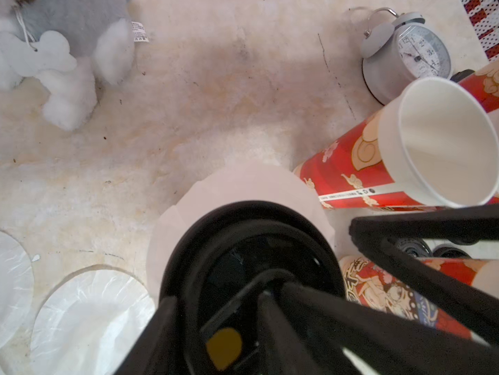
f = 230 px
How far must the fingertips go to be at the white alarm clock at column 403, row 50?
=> The white alarm clock at column 403, row 50 is 0.426 m away.
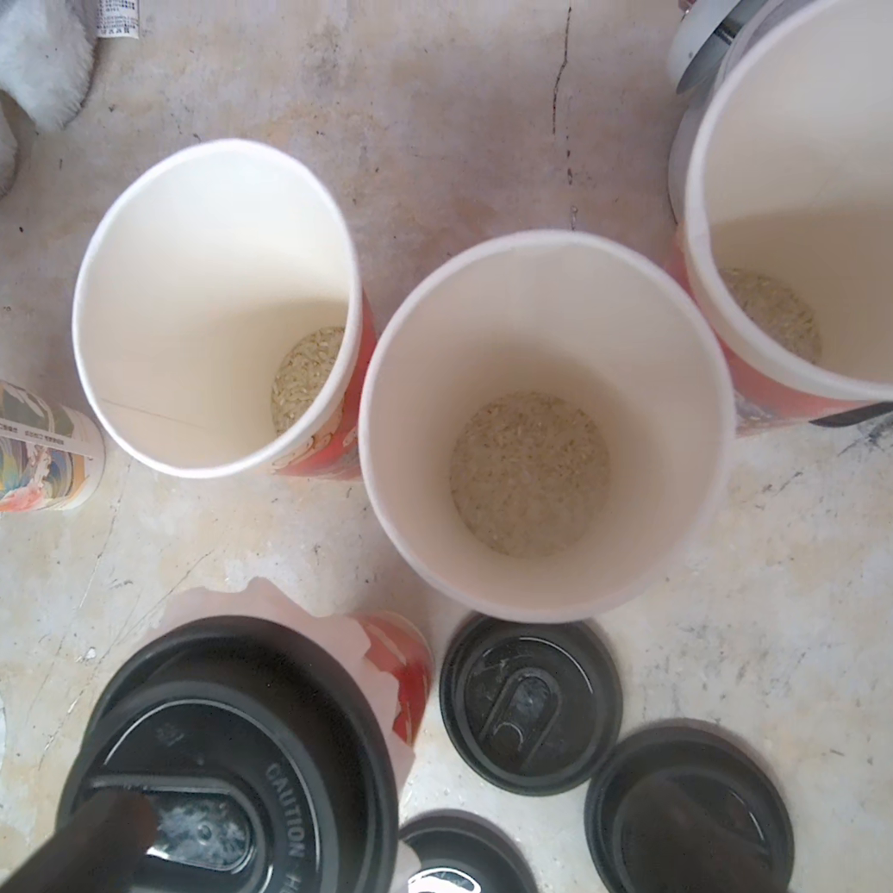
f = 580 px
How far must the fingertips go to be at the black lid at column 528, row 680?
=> The black lid at column 528, row 680 is 0.203 m away.
